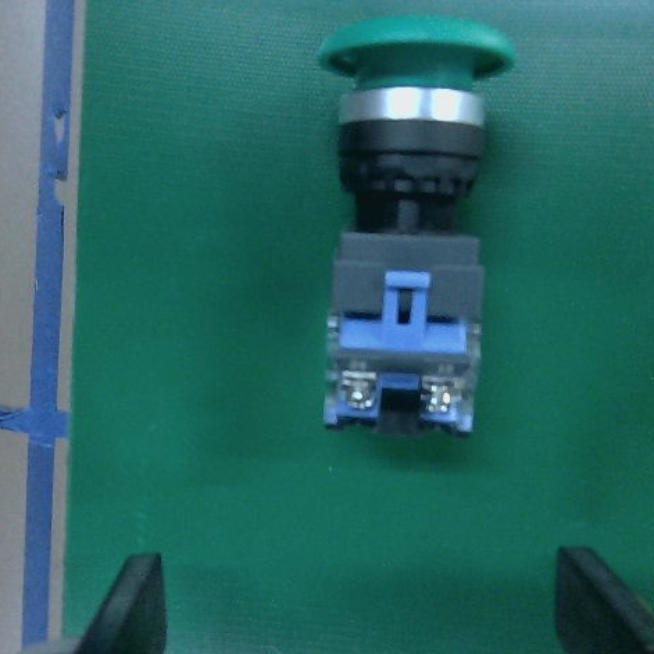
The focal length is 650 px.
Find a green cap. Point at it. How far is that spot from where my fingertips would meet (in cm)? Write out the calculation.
Where the fingertips would meet: at (355, 565), depth ≈ 16.0 cm
Green cap: at (426, 52), depth ≈ 12.3 cm
Ahead = object depth − fingertip depth = 12.3 − 16.0 = -3.7 cm
Right of the fingertips ≈ 1.1 cm
Down from the fingertips ≈ -11.1 cm
Distance = √(ahead² + right² + down²) = √((-3.7)² + 1.1² + (-11.1)²) = 11.8 cm
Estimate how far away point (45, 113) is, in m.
0.225
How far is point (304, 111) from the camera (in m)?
0.150
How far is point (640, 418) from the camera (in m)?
0.152
